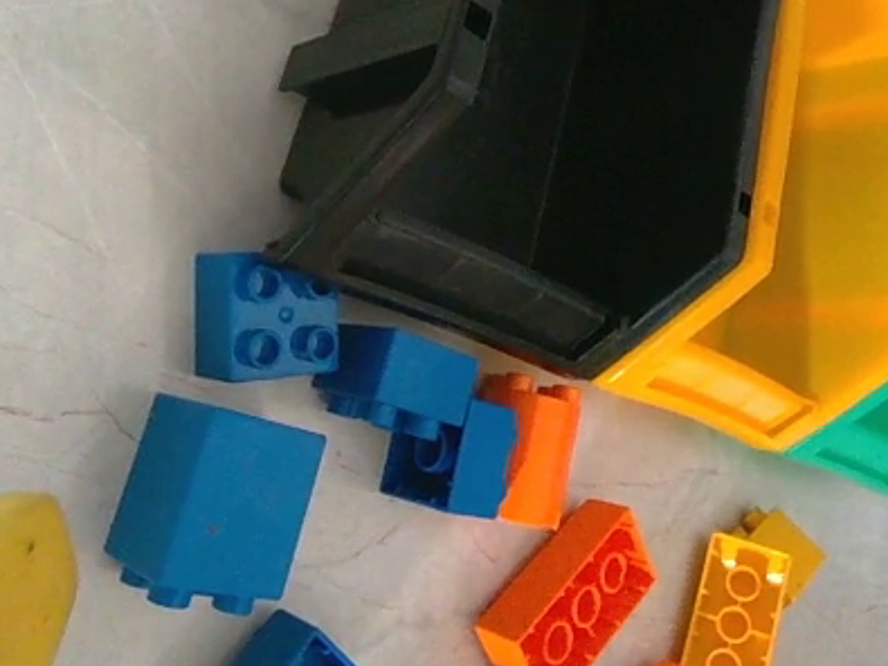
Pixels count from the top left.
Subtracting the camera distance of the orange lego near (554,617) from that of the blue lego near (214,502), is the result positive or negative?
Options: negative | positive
negative

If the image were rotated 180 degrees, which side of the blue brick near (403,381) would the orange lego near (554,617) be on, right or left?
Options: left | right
left

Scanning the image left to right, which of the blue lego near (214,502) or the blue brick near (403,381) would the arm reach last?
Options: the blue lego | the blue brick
the blue brick

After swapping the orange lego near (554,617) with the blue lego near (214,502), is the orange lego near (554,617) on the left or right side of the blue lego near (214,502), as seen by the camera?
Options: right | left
left

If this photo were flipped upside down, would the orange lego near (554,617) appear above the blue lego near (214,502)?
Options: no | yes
yes

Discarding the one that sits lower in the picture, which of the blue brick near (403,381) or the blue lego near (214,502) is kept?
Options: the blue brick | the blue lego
the blue brick

